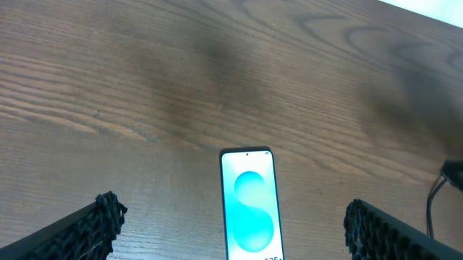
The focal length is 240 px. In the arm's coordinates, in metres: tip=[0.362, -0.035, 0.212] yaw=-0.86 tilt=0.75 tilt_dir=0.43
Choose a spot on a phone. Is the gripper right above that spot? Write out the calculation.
Phone: pixel (249, 193)
Where the gripper would land: (189, 197)
Error right in the image ~ 0.078 m
Error up in the image ~ 0.004 m
Image right, in the arm's axes = (cos(yaw), sin(yaw)) = (cos(-0.86), sin(-0.86)) = (0.652, -0.758)
Image up, in the arm's axes = (-sin(yaw), cos(yaw)) = (0.758, 0.652)
Move = error right * image right + error up * image up = 0.078 * (0.652, -0.758) + 0.004 * (0.758, 0.652) = (0.054, -0.057) m
Goal = tip + move = (0.362, -0.035) + (0.054, -0.057) = (0.416, -0.092) m
Distance to move = sqrt(0.054**2 + (-0.057)**2) = 0.079 m
Lined up (within 0.02 m)? 0.079 >= 0.02, so no
